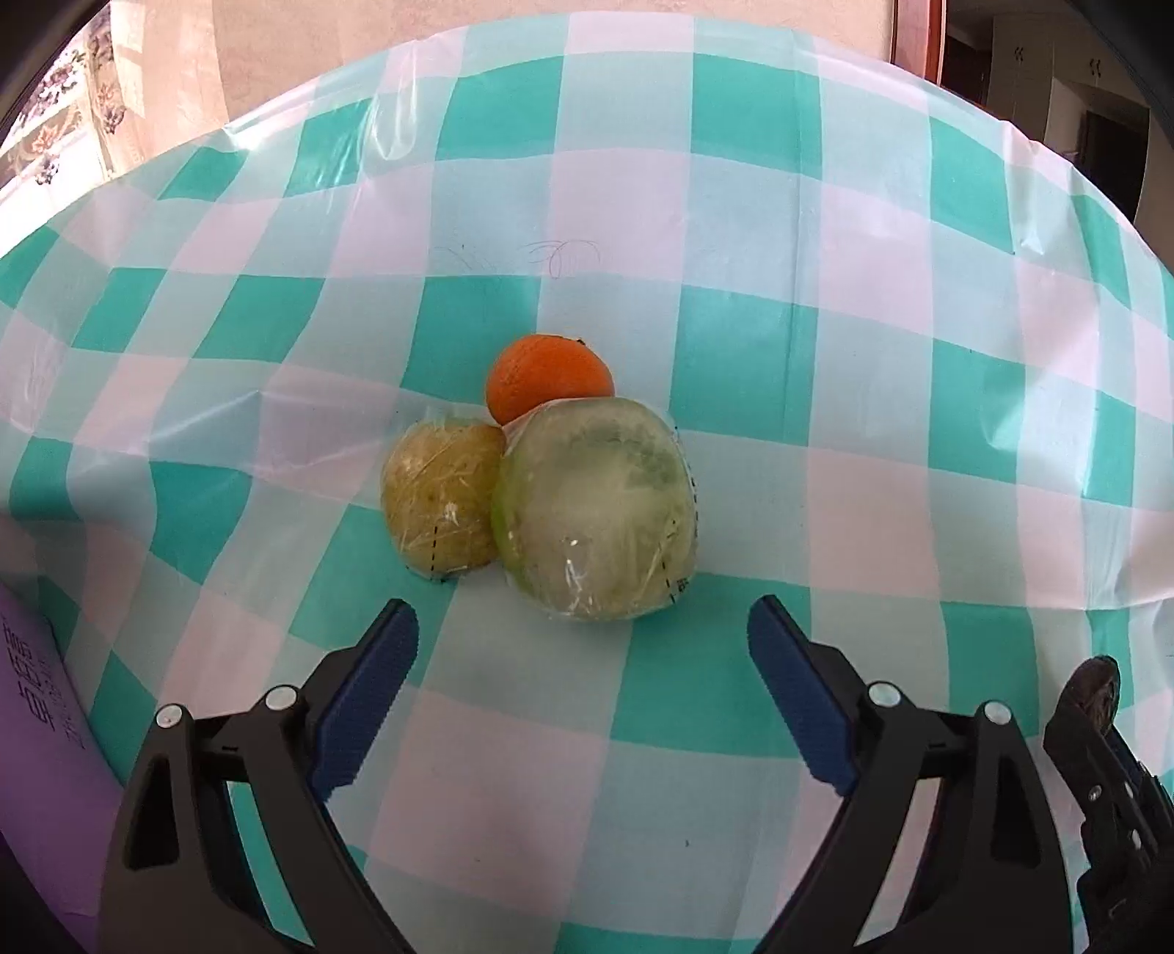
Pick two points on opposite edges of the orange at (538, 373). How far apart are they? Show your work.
Actual span ≈ 3.9 cm
Edge pixels: (485, 389), (599, 357)
Span in pixels = √((599 - 485)² + (389 - 357)²) = 118 px
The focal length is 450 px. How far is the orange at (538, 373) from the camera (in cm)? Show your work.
Depth = focal length × actual span / span in pixels = 450 × 3.9 / 118 = 14.9 cm
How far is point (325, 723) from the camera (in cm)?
6.3
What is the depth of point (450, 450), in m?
0.137
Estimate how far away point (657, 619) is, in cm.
13.0
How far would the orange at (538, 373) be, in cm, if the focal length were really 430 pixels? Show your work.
Depth = focal length × actual span / span in pixels = 430 × 3.9 / 118 = 14.2 cm
